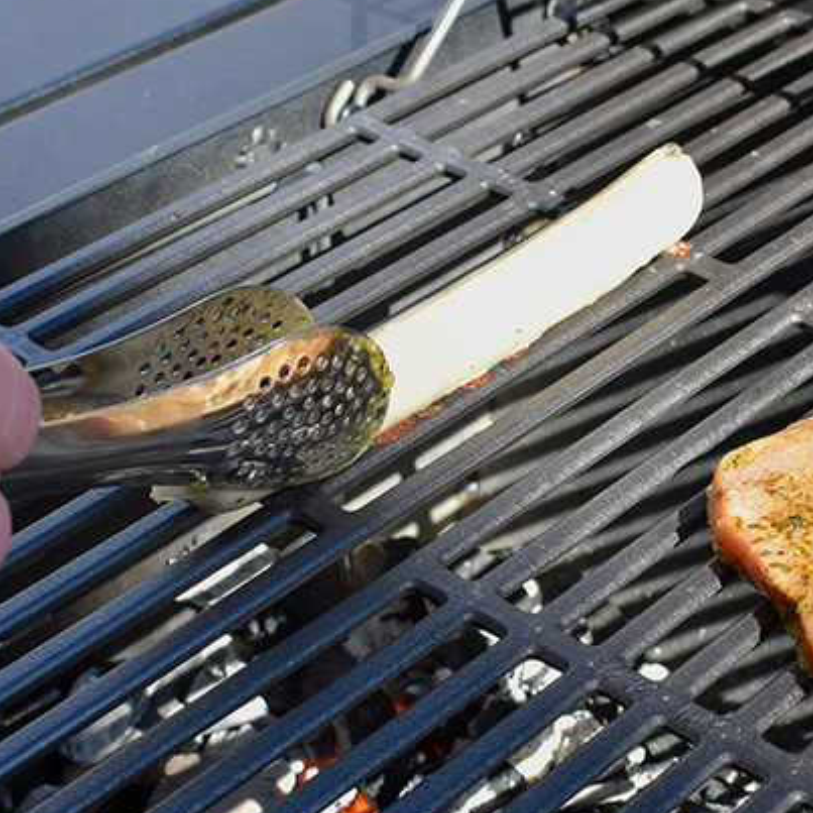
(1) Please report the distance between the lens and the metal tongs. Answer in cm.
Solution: 66.7 cm
